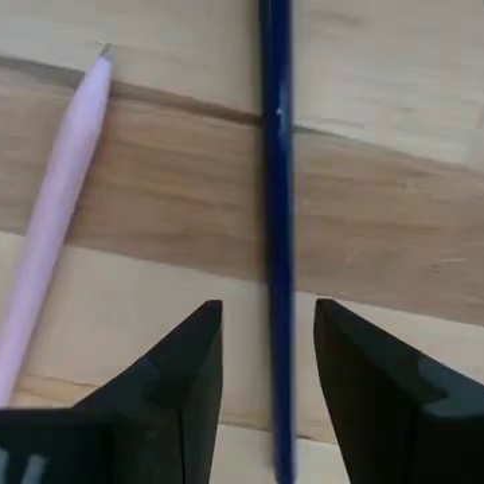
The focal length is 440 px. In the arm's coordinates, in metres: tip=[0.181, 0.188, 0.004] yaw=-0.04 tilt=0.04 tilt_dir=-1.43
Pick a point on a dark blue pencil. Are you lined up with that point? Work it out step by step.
Dark blue pencil: at (276, 202)
Where the gripper would land: (270, 288)
Offset right in the picture ≈ 0.000 m
Offset up in the picture ≈ 0.025 m
Picture right, in the arm's axes = (cos(yaw), sin(yaw)) = (cos(-0.04), sin(-0.04)) = (0.999, -0.040)
Picture up, in the arm's axes = (-sin(yaw), cos(yaw)) = (0.040, 0.999)
Move = offset right * picture right + offset up * picture up = 0.000 * (0.999, -0.040) + 0.025 * (0.040, 0.999) = (0.001, 0.025) m
Target = tip + move = (0.181, 0.188) + (0.001, 0.025) = (0.182, 0.213) m
Length of the move = sqrt(0.001^2 + 0.025^2) = 0.025 m
Lined up (within 0.02 m)? 0.025 >= 0.02, so no
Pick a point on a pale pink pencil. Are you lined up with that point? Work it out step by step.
Pale pink pencil: at (43, 242)
Where the gripper would land: (270, 288)
Offset right in the picture ≈ -0.062 m
Offset up in the picture ≈ 0.015 m
Picture right, in the arm's axes = (cos(yaw), sin(yaw)) = (cos(-0.04), sin(-0.04)) = (0.999, -0.040)
Picture up, in the arm's axes = (-sin(yaw), cos(yaw)) = (0.040, 0.999)
Move = offset right * picture right + offset up * picture up = -0.062 * (0.999, -0.040) + 0.015 * (0.040, 0.999) = (-0.061, 0.017) m
Target = tip + move = (0.181, 0.188) + (-0.061, 0.017) = (0.120, 0.205) m
Length of the move = sqrt((-0.061)^2 + 0.017^2) = 0.063 m
Lined up (within 0.02 m)? 0.063 >= 0.02, so no
